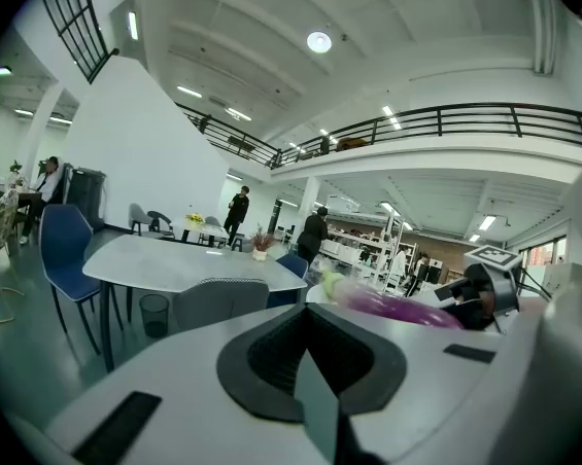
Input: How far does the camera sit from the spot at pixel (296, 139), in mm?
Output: About 7313 mm.
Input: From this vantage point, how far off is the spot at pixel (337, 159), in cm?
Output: The spot at pixel (337, 159) sits about 299.3 cm away.
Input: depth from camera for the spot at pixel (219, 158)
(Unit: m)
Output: The spot at pixel (219, 158) sits about 3.261 m away.
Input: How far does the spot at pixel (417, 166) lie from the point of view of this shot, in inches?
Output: About 70.5 in from the camera.
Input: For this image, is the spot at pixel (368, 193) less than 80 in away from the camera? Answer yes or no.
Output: no
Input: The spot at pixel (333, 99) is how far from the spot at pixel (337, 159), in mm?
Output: ~3000 mm
